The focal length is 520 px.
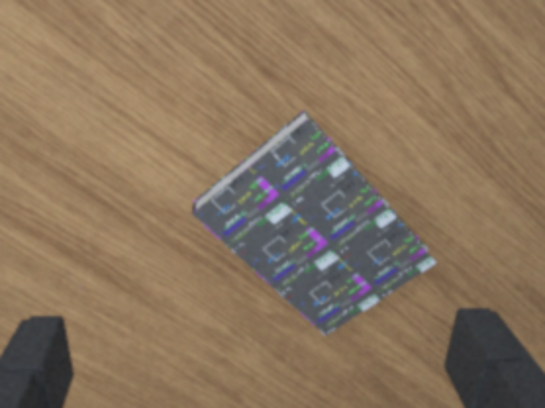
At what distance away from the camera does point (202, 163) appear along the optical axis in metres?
0.41

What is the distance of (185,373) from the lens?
0.51 m

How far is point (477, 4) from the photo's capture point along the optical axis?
36.2 cm

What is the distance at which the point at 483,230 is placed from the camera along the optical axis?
45.5 cm

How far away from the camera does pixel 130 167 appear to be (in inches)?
15.84
